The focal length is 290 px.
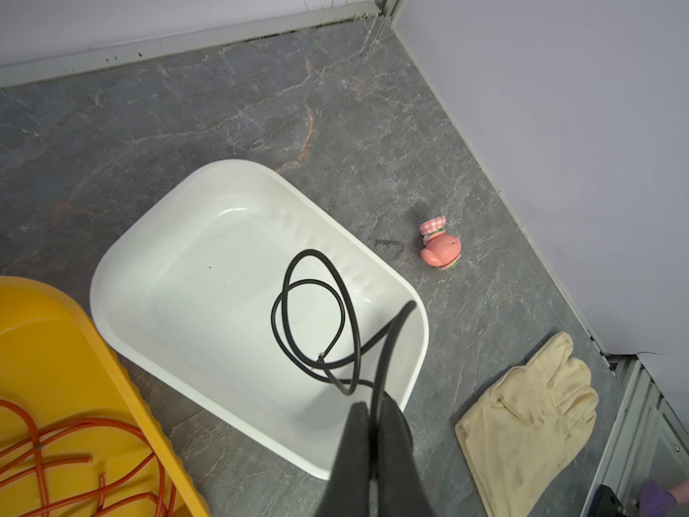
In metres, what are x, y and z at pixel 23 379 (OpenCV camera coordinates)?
(-0.224, 0.079, 0.225)

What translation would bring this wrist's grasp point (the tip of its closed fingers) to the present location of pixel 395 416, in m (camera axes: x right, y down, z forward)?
(0.008, -0.007, -0.011)

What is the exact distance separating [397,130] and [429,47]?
18.2cm

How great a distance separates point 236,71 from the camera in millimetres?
346

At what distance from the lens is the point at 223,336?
269mm

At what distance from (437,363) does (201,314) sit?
0.26 meters

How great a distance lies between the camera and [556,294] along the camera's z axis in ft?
1.44

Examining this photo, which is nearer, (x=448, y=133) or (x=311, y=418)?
(x=311, y=418)

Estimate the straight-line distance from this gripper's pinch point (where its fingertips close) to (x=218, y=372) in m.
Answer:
0.20

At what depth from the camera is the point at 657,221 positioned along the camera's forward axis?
0.35 meters

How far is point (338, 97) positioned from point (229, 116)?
0.14 metres

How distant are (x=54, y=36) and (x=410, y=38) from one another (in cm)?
46.2

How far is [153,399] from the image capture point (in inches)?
9.75

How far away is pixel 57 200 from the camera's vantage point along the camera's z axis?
260 mm

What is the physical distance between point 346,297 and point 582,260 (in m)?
0.43

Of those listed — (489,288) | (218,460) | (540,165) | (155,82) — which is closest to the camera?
(218,460)

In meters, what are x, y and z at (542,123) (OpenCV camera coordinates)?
(0.288, -0.183, 0.395)

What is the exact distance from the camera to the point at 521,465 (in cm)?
33.5

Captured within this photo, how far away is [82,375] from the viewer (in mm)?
234

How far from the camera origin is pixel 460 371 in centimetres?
34.7

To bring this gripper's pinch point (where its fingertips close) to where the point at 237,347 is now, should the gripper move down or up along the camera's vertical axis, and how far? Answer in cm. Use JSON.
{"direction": "down", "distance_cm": 2.5}

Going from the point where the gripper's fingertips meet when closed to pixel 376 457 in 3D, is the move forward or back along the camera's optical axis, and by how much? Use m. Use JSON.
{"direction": "back", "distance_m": 0.020}

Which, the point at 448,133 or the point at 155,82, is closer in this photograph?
the point at 155,82

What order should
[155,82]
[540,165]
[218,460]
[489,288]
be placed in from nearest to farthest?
[218,460], [155,82], [489,288], [540,165]

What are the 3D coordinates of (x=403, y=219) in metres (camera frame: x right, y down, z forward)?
(0.079, -0.048, 0.373)

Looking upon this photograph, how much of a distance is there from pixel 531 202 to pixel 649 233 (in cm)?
15.2
